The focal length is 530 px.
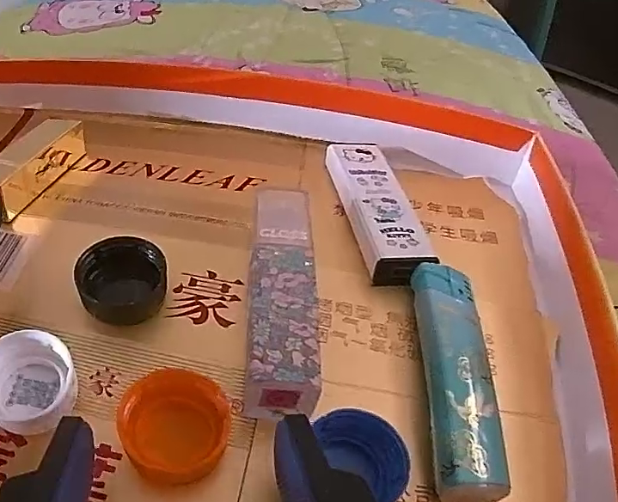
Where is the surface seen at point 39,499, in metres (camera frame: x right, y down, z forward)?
(-0.046, 0.044, 0.077)

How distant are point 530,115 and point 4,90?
33.1cm

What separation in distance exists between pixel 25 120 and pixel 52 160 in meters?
0.067

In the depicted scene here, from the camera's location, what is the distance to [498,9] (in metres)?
2.164

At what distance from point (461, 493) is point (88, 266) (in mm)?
134

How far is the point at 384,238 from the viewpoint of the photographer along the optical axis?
191mm

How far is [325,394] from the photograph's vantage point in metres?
0.154

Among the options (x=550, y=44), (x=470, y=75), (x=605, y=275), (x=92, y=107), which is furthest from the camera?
(x=550, y=44)

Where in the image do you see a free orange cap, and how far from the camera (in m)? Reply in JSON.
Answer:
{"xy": [173, 424], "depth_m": 0.135}

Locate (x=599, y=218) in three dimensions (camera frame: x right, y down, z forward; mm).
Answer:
(163, -20, 261)

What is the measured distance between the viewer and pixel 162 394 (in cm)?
13.7

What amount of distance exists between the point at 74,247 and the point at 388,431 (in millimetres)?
125

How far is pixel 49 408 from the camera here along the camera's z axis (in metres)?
0.125

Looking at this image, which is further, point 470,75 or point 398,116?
point 470,75

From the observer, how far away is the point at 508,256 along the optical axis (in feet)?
0.703

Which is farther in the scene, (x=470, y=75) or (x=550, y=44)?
(x=550, y=44)

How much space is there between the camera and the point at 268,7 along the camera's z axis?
420mm

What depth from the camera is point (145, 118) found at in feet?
0.823
